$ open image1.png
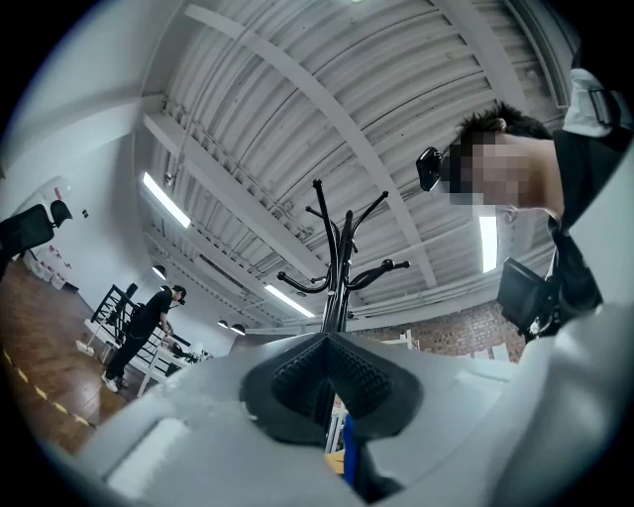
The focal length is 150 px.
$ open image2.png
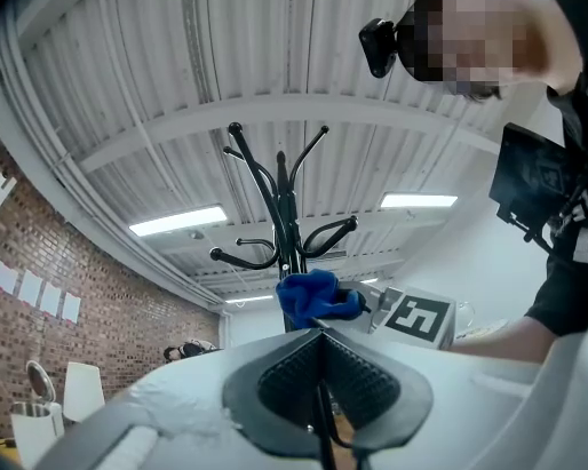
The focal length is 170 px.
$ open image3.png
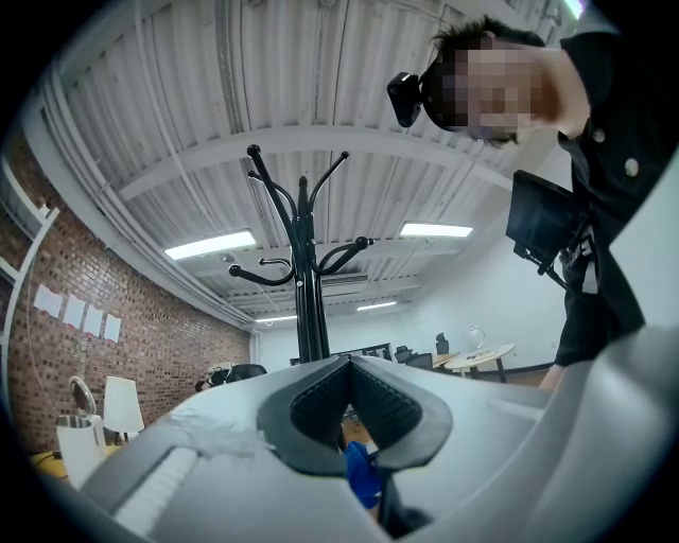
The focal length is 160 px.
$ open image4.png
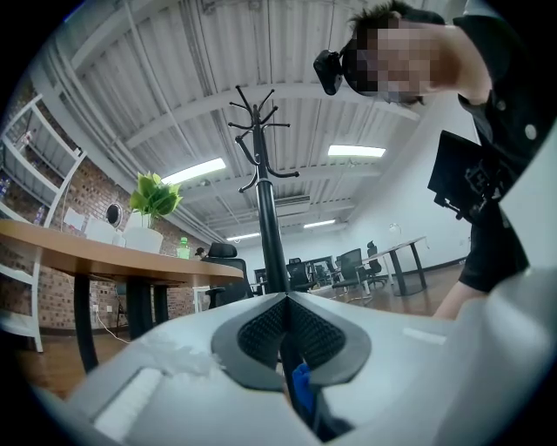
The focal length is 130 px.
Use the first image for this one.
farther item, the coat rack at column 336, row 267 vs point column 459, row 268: point column 459, row 268
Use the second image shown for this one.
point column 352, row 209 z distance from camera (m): 2.70
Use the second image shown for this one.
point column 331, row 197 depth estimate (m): 2.43
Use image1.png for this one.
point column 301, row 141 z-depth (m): 1.39
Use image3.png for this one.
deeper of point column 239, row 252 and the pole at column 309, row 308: point column 239, row 252
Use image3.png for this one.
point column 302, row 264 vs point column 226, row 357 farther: point column 226, row 357
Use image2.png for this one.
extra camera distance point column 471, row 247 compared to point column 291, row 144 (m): 0.33
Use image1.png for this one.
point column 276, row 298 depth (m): 3.74
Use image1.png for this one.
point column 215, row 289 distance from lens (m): 4.19
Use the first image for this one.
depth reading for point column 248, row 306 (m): 4.30
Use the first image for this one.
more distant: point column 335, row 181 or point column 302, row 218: point column 302, row 218
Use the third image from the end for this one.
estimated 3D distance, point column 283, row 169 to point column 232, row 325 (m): 5.35
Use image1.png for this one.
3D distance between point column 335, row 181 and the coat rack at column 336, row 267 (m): 1.63
